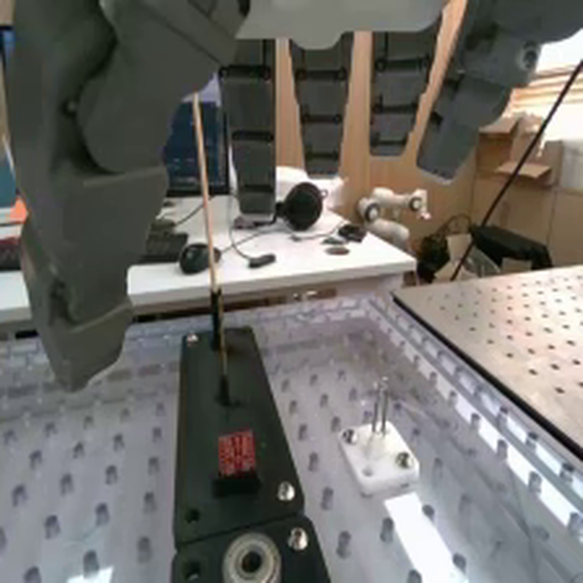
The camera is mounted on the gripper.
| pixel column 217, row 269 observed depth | 740mm |
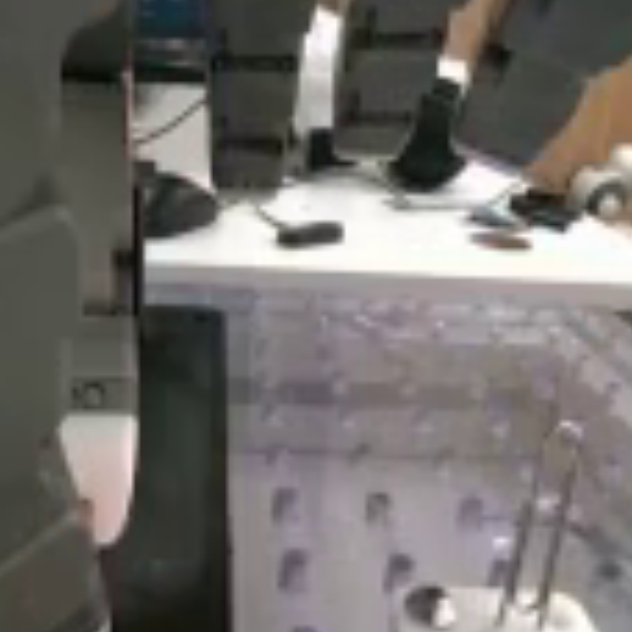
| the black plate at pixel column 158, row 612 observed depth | 138mm |
